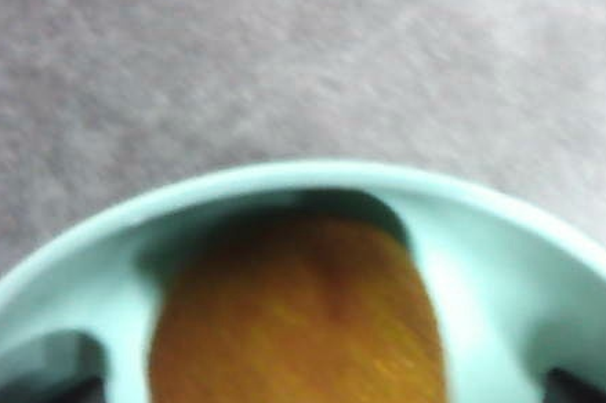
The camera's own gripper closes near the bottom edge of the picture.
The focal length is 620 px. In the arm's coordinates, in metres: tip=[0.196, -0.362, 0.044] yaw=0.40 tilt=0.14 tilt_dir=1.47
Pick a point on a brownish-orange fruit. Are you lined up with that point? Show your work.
Brownish-orange fruit: at (297, 359)
Where the gripper would land: (333, 390)
Offset right in the picture ≈ -0.007 m
Offset up in the picture ≈ 0.016 m
Picture right, in the arm's axes = (cos(yaw), sin(yaw)) = (cos(0.40), sin(0.40)) = (0.921, 0.389)
Picture up, in the arm's axes = (-sin(yaw), cos(yaw)) = (-0.389, 0.921)
Move = offset right · picture right + offset up · picture up = -0.007 · (0.921, 0.389) + 0.016 · (-0.389, 0.921) = (-0.013, 0.012) m
Goal = tip + move = (0.196, -0.362) + (-0.013, 0.012) = (0.183, -0.350) m
Length of the move = √((-0.013)² + 0.012²) = 0.018 m
Lined up (within 0.02 m)? 0.018 < 0.02, so yes
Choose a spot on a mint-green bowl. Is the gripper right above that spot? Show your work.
Mint-green bowl: at (530, 300)
Where the gripper would land: (333, 390)
Offset right in the picture ≈ 0.037 m
Offset up in the picture ≈ 0.018 m
Picture right, in the arm's axes = (cos(yaw), sin(yaw)) = (cos(0.40), sin(0.40)) = (0.921, 0.389)
Picture up, in the arm's axes = (-sin(yaw), cos(yaw)) = (-0.389, 0.921)
Move = offset right · picture right + offset up · picture up = 0.037 · (0.921, 0.389) + 0.018 · (-0.389, 0.921) = (0.027, 0.031) m
Goal = tip + move = (0.196, -0.362) + (0.027, 0.031) = (0.223, -0.331) m
Length of the move = √(0.027² + 0.031²) = 0.041 m
Lined up (within 0.02 m)? 0.041 ≥ 0.02, so no
